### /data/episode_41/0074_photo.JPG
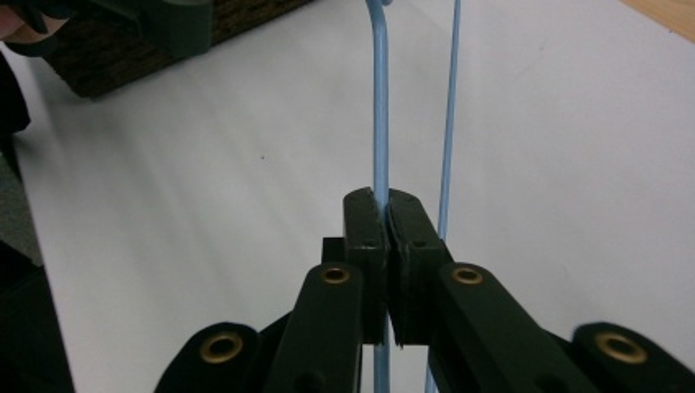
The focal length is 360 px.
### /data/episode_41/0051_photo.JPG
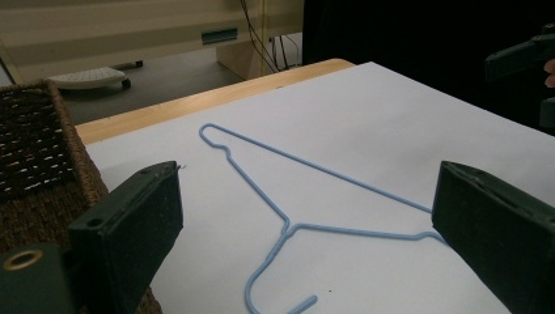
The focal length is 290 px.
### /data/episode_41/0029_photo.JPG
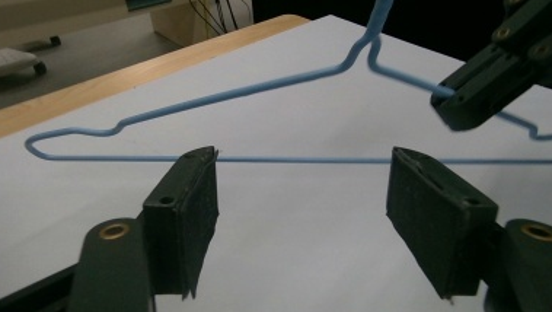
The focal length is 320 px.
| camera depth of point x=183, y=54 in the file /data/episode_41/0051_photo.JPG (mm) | 2163 |
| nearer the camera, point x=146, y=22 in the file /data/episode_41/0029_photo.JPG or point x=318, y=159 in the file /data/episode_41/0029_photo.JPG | point x=318, y=159 in the file /data/episode_41/0029_photo.JPG |
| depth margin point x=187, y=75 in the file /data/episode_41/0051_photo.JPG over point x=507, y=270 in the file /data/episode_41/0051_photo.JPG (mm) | 1816 |
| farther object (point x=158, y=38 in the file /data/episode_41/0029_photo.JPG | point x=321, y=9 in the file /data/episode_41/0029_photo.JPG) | point x=158, y=38 in the file /data/episode_41/0029_photo.JPG |
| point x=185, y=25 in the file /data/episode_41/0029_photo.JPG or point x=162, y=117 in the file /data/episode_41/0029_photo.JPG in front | point x=162, y=117 in the file /data/episode_41/0029_photo.JPG |
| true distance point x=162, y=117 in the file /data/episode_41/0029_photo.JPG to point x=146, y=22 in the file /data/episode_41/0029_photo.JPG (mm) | 1973 |
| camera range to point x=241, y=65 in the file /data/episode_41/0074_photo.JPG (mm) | 303 |
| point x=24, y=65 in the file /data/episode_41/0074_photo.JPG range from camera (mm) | 318 |
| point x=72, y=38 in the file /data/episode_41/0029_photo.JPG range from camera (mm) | 1781 |
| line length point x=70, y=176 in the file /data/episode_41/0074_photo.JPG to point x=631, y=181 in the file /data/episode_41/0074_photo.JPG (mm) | 394 |
